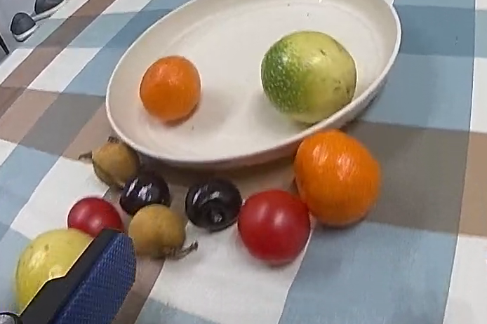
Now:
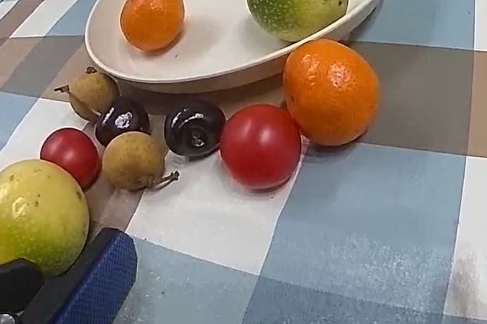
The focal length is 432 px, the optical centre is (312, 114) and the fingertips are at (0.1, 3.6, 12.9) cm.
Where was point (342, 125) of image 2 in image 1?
[346, 210]
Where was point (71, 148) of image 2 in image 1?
[97, 216]
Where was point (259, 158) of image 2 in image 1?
[272, 238]
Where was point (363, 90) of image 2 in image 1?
[365, 180]
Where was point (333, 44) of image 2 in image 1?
[340, 136]
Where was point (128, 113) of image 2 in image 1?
[150, 186]
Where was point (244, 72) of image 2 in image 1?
[258, 155]
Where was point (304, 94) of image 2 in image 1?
[313, 184]
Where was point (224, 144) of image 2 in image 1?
[241, 223]
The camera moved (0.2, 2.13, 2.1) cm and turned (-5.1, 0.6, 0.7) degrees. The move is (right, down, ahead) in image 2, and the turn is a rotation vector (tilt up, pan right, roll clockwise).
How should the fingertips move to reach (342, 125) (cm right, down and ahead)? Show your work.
Match in image 1: (346, 210)
Lens distortion: small
Corrected for the turn = (346, 210) rotated by (5.1, -0.6, -0.7) degrees = (342, 170)
Shift in y = 170 - 125 = 45 px
Pixels from centre = 170 - 114 = 56 px
Depth = (focal length * move down - pixels from centre * move ahead) / shift = (432 * 2.13 - 56 * 2.1) / 45 = (920.16 - 117.6) / 45 = 802.56 / 45 = 17.8 cm
Right of the camera = (x - centre x) * depth / focal length = (342 - 312) * 17.8 / 432 = 1.2 cm
Down from the camera = (y - centre y) * depth / focal length = (125 - 114) * 17.8 / 432 = 0.5 cm
Offset = (right, down, depth) - fingertips = (1.2, 0.5, 17.8) - (0.1, 3.6, 12.9) = (1.1, -3.1, 4.9) cm
Between the fingers? no
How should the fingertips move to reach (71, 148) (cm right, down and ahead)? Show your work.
Match in image 1: (97, 216)
Lens distortion: too large to triangulate
Depth by eye ~ 19.0 cm
Right of the camera ~ -12.0 cm
Down from the camera ~ 1.7 cm
Offset = (right, down, depth) - fingertips = (-12.0, 1.7, 19.0) - (0.1, 3.6, 12.9) = (-12.1, -1.9, 6.1) cm
Between the fingers? no
